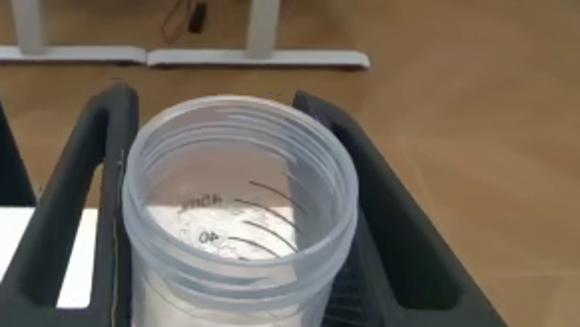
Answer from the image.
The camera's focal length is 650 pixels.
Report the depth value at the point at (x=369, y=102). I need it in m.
1.668m

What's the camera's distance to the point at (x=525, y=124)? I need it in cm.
167.3cm

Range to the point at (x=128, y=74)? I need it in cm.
163.6cm

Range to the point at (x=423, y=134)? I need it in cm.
160.1cm

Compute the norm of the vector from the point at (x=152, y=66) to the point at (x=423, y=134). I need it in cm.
69.3cm

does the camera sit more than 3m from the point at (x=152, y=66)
no

